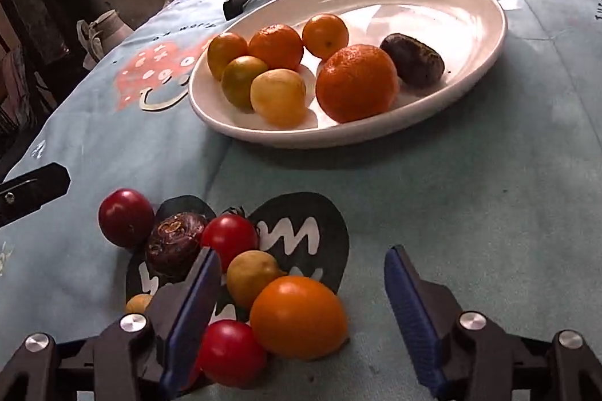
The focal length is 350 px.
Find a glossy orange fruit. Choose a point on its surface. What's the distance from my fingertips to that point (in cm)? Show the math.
Where the fingertips would meet: pixel (307, 261), depth ≈ 12.9 cm
Glossy orange fruit: pixel (278, 45), depth ≈ 26.1 cm
Ahead = object depth - fingertip depth = 26.1 - 12.9 = 13.2 cm
Right of the fingertips ≈ -2.1 cm
Down from the fingertips ≈ -12.8 cm
Total distance = √(ahead² + right² + down²) = √(13.2² + (-2.1)² + (-12.8)²) = 18.5 cm
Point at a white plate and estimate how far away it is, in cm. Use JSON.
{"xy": [438, 9], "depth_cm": 28.4}
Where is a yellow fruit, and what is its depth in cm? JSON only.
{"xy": [250, 272], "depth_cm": 15.0}
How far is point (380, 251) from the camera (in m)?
0.16
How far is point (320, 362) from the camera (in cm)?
13.4
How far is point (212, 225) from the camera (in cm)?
17.6
